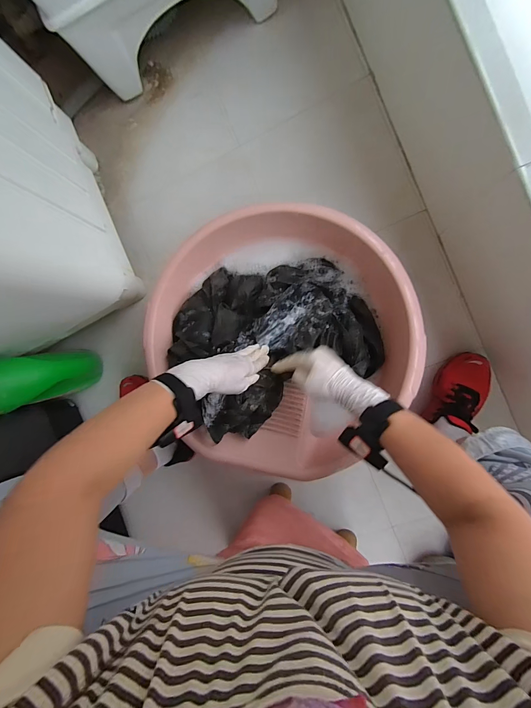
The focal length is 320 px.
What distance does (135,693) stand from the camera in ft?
0.599

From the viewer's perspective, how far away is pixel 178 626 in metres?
0.228

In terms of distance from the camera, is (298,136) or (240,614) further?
(298,136)

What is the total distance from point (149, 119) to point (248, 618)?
92.5 cm

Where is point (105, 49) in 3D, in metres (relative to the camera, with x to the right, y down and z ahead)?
(-0.306, -0.583, 0.607)

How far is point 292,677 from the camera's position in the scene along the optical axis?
7.21 inches

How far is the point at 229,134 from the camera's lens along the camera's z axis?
708 millimetres

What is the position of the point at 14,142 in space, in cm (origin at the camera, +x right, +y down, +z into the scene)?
(-35.5, -29.8, 44.8)

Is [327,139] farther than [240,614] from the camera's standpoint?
Yes

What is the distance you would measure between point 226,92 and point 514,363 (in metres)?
0.814

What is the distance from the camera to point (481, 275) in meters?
0.595

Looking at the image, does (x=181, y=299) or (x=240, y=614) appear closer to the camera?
(x=240, y=614)

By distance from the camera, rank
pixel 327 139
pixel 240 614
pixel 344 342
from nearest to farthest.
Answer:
pixel 240 614, pixel 344 342, pixel 327 139

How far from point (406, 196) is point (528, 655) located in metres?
0.669

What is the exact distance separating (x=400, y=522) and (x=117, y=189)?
978mm

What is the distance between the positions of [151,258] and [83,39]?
1.284ft

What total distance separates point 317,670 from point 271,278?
0.515 m

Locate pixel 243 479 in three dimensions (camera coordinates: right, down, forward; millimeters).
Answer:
(-50, 292, 737)

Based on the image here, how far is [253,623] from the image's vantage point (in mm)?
229

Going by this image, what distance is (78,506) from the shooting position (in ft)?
0.928

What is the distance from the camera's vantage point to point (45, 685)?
6.41 inches

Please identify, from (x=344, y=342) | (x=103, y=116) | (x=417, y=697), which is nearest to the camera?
(x=417, y=697)

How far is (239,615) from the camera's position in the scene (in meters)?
0.238
